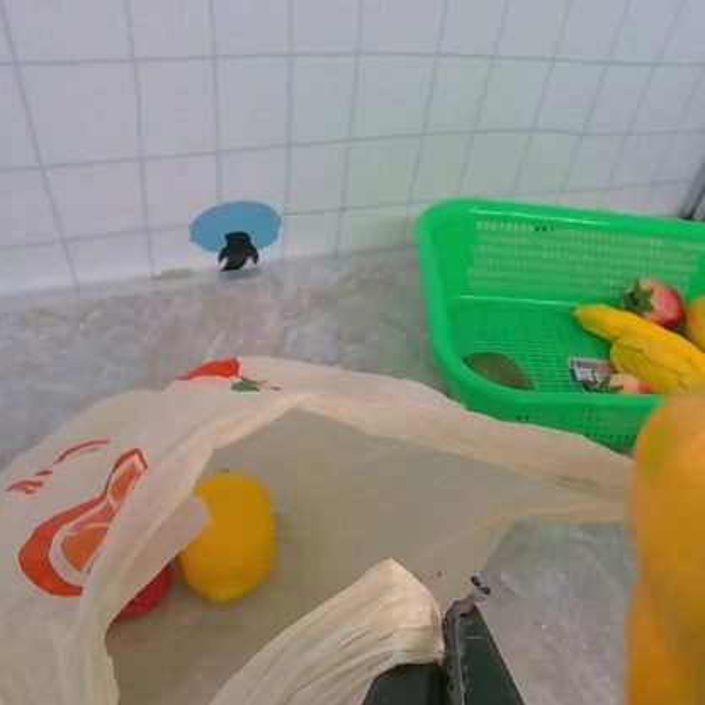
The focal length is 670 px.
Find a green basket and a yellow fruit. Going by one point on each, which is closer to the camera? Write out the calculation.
Green basket: at (507, 267), depth ≈ 67.0 cm
Yellow fruit: at (226, 561), depth ≈ 39.8 cm
Depths: 39.8 < 67.0
Closer: yellow fruit
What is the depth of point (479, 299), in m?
0.68
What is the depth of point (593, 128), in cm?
76.4
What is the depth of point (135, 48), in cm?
51.1
